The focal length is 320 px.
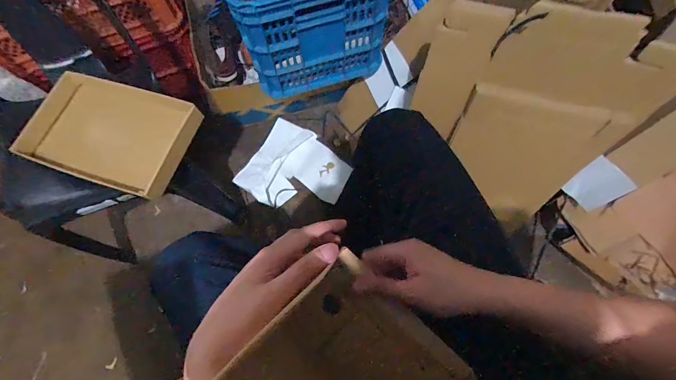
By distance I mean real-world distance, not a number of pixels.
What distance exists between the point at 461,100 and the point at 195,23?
803 millimetres

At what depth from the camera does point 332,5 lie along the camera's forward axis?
0.67m

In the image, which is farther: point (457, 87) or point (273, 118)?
point (273, 118)

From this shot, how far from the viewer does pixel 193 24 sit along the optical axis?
3.134 ft

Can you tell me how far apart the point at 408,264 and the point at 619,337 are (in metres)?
0.19

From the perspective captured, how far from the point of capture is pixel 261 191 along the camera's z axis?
1047 millimetres

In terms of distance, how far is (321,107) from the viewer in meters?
1.12

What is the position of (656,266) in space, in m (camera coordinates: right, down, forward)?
(0.838, 0.201, 0.840)

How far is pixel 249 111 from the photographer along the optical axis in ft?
3.51

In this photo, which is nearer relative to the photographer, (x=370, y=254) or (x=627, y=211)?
(x=370, y=254)

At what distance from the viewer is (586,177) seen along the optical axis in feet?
2.53

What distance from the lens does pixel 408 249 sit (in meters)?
0.36

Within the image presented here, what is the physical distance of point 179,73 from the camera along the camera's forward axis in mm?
949

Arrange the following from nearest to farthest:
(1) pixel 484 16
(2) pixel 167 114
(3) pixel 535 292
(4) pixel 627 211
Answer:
(3) pixel 535 292, (1) pixel 484 16, (2) pixel 167 114, (4) pixel 627 211

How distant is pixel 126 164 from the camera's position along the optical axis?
67.3 cm

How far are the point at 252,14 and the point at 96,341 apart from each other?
989mm

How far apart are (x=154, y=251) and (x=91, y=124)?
525 mm

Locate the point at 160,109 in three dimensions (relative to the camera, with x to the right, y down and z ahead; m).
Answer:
(-0.370, -0.167, 0.666)

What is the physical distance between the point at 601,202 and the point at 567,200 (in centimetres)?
11.0

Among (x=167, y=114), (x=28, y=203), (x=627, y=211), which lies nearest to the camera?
(x=167, y=114)

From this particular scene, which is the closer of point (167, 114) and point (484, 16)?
point (484, 16)

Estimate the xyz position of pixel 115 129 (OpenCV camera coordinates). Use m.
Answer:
(-0.482, -0.130, 0.690)

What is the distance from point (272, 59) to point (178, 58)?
36.8 cm
